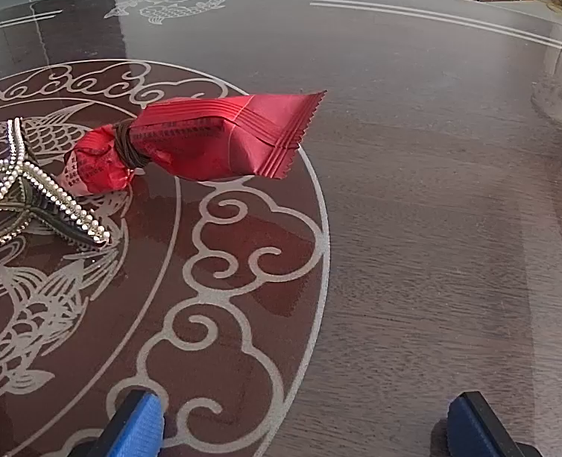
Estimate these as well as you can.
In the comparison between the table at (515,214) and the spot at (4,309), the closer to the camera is the spot at (4,309).
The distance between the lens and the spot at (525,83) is 22.7 cm.
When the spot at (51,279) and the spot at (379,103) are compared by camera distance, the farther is the spot at (379,103).
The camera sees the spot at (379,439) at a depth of 9.9 cm.
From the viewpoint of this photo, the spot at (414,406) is 10.4 cm away.
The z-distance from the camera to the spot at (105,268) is 13.9 cm.
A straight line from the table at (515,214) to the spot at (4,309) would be 18.0 cm long.
